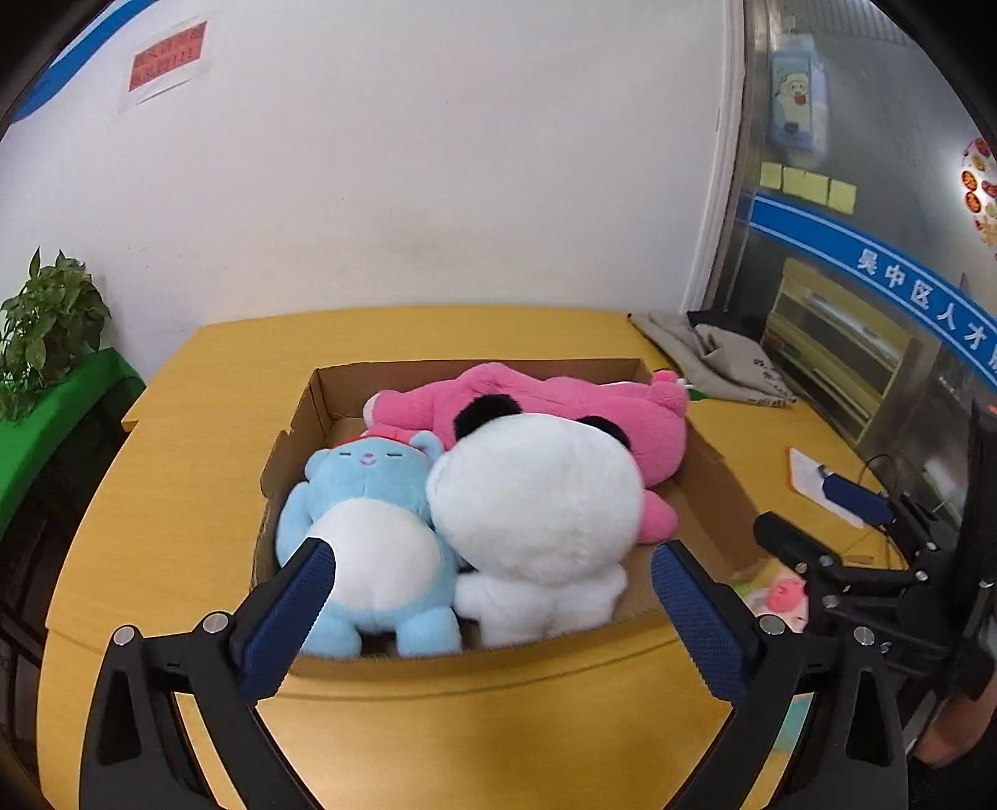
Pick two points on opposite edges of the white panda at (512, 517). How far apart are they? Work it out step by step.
Real size ≈ 15.2 cm
Endpoints: (440, 533), (642, 489)
Size in pixels = √((642 − 440)² + (533 − 489)²) = 207 px
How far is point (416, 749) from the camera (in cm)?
20.8
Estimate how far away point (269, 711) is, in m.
0.205
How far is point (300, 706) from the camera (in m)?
0.216
